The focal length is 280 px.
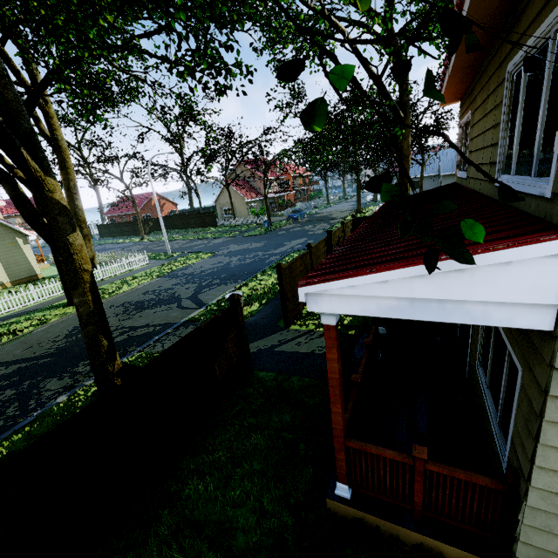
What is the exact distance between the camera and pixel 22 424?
683 centimetres

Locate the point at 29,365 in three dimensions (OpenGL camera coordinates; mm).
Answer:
(-8596, -2985, -9602)

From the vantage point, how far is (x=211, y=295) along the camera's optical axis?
14.1 metres

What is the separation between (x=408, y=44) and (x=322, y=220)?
977 inches

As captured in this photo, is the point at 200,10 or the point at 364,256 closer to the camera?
the point at 364,256

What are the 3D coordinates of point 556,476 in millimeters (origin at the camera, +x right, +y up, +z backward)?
(2377, -1691, -2389)

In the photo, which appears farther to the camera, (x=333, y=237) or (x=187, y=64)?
(x=333, y=237)

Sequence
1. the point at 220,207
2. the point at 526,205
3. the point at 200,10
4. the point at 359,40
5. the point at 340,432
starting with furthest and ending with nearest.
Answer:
the point at 220,207 > the point at 200,10 > the point at 340,432 > the point at 526,205 > the point at 359,40

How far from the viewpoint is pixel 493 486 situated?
9.37ft

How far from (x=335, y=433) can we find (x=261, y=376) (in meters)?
3.89

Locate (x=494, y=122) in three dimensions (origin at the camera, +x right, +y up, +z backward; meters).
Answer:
(3.07, 2.23, -3.97)

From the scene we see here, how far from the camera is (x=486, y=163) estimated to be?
4.46 metres

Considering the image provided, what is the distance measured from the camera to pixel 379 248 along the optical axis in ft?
10.7

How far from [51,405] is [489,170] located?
10925 mm

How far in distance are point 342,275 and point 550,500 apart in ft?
8.88

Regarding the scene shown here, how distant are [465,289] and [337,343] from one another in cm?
137

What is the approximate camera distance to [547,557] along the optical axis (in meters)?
2.68

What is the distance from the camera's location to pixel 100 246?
40.5 meters

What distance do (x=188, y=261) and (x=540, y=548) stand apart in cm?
2234

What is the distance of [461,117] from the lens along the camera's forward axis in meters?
7.52

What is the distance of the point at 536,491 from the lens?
8.23ft

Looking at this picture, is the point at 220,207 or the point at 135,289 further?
the point at 220,207

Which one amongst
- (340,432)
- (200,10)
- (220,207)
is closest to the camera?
(340,432)
